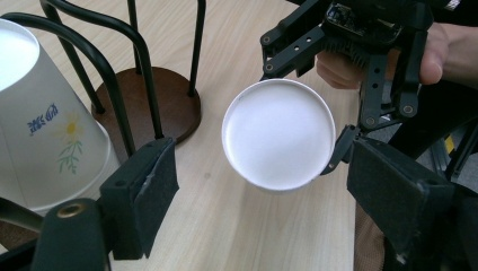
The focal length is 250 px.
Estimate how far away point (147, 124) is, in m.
0.24
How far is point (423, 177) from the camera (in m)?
0.06
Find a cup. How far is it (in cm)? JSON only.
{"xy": [277, 123], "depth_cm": 11.9}
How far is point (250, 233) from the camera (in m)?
0.21
